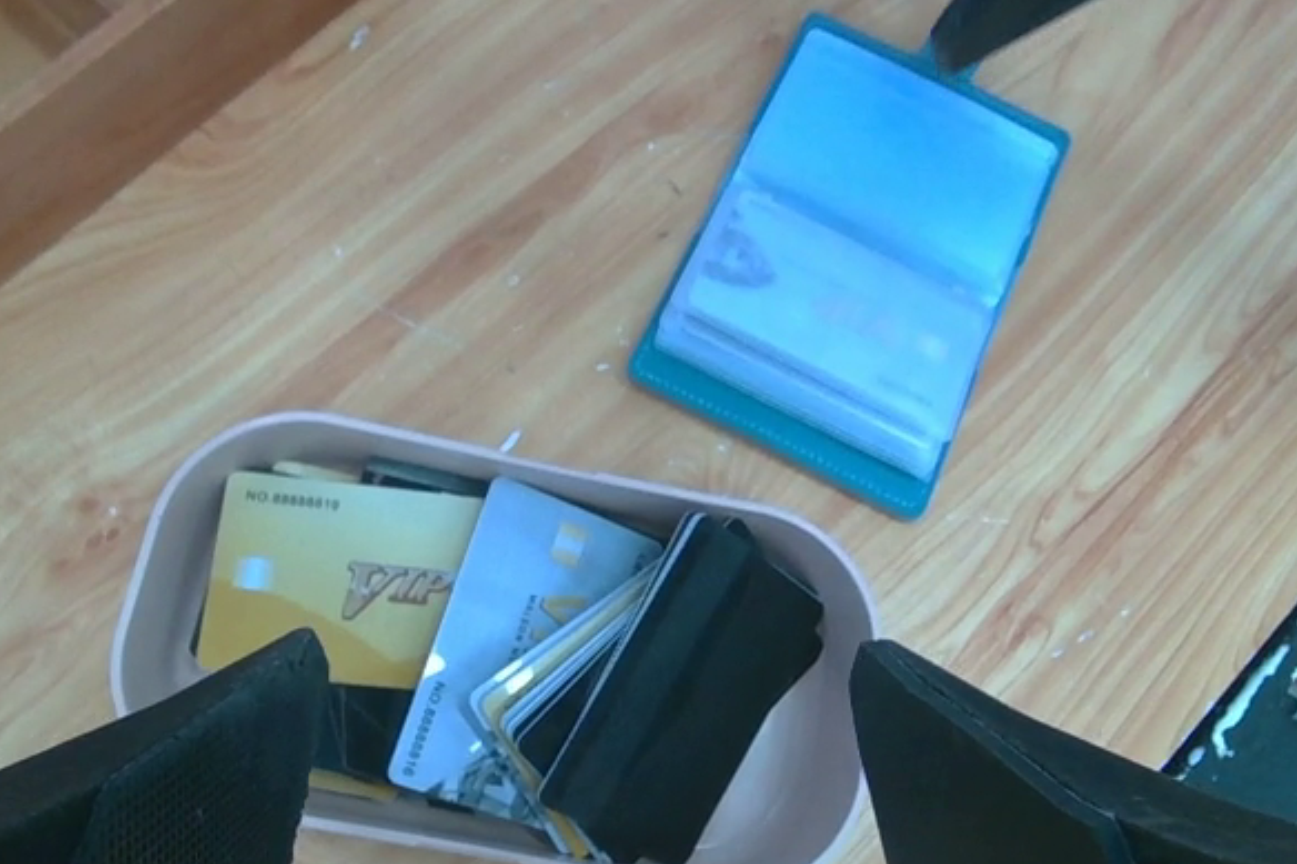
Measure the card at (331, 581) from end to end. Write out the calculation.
Real size ≈ 6.3 cm
Opposite edges: (211, 568), (449, 595)
Size in pixels = sqrt((449 - 211)^2 + (595 - 568)^2) = 240 px
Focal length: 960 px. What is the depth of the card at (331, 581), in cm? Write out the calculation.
Depth = focal length * real size / size in pixels = 960 * 6.3 / 240 = 25.2 cm
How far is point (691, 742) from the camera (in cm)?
25.9
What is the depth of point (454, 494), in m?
0.27
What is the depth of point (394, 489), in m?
0.27
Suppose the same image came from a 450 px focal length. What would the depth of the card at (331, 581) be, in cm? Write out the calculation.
Depth = focal length * real size / size in pixels = 450 * 6.3 / 240 = 11.8 cm
